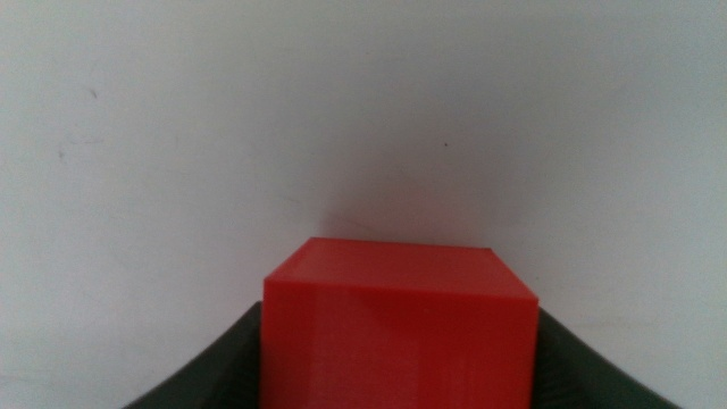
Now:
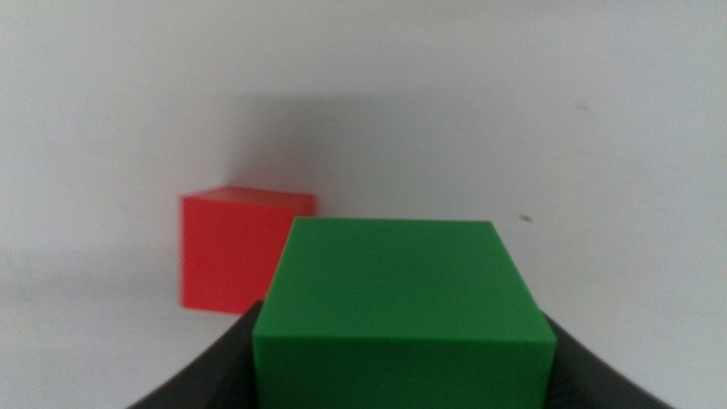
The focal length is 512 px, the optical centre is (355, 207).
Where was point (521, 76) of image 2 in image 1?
out of view
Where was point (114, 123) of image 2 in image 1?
[96, 80]
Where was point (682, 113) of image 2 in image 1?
out of view
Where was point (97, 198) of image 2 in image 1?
[65, 226]
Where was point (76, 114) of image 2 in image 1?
[18, 60]
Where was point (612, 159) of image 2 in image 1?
out of view
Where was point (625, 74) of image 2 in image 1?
out of view
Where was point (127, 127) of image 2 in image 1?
[125, 90]
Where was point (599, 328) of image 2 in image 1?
out of view
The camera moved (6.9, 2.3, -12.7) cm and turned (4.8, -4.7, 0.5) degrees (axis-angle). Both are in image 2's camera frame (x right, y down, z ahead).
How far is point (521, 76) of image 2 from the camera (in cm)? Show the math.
In image 1: out of view, so can't triangulate
Depth ≈ 24.5 cm
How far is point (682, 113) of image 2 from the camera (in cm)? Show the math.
In image 1: out of view, so can't triangulate
Depth ≈ 24.1 cm
